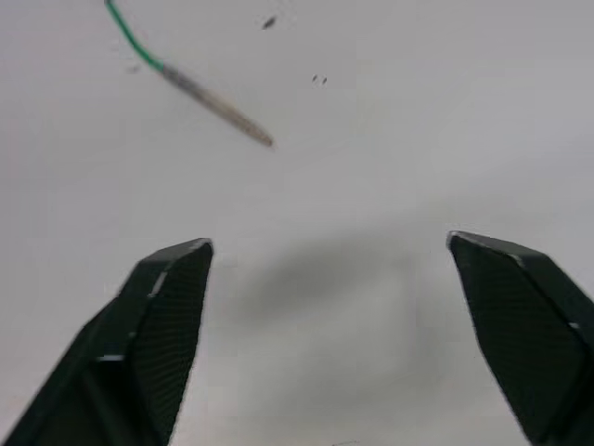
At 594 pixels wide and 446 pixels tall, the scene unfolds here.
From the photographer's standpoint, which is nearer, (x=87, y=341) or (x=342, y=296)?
(x=87, y=341)

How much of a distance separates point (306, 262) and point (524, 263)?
0.247ft

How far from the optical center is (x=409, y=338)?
0.117 metres

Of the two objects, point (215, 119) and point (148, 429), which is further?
point (215, 119)

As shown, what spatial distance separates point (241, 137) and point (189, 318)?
85 mm

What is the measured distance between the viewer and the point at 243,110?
0.150m

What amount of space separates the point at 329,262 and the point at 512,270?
6.9cm

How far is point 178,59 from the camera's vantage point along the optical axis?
0.152 meters

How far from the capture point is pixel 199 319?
91 millimetres

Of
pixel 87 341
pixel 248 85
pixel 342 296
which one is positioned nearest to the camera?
pixel 87 341

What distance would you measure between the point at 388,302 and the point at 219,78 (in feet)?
0.366

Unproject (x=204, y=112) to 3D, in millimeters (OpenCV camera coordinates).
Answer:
(-38, -44, 148)

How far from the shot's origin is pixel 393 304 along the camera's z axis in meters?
0.125

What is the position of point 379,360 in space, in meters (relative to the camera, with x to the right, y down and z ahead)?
(0.026, 0.045, 0.115)

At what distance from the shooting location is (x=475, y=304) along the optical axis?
90mm

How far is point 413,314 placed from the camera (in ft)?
0.396

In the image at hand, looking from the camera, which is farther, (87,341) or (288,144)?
(288,144)

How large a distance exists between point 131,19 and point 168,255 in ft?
0.420

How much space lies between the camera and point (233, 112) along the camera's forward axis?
0.149 meters

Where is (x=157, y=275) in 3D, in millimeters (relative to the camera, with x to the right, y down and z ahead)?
(-26, 10, 68)

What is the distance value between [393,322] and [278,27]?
0.131 metres

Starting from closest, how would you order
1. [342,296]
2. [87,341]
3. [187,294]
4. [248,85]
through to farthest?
1. [87,341]
2. [187,294]
3. [342,296]
4. [248,85]

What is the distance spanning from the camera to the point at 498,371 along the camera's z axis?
79 mm
